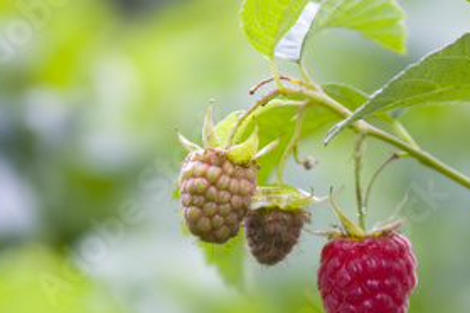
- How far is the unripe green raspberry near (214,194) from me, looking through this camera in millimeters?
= 272
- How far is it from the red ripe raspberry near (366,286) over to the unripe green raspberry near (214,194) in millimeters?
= 41
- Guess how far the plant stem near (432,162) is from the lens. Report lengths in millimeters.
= 280
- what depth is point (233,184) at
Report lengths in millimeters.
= 275
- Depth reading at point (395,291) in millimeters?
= 302
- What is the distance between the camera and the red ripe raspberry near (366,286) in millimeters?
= 297
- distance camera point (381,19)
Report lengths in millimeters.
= 299
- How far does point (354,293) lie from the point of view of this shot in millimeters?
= 298
